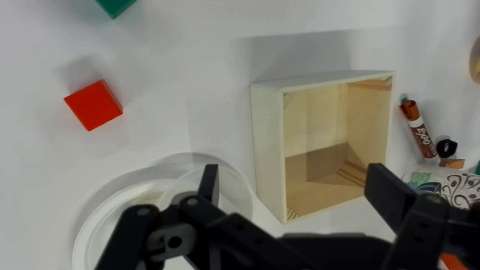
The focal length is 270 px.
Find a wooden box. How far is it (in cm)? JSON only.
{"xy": [322, 113], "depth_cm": 32.5}
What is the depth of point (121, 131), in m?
0.246
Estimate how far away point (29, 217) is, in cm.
23.6
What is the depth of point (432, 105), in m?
0.396
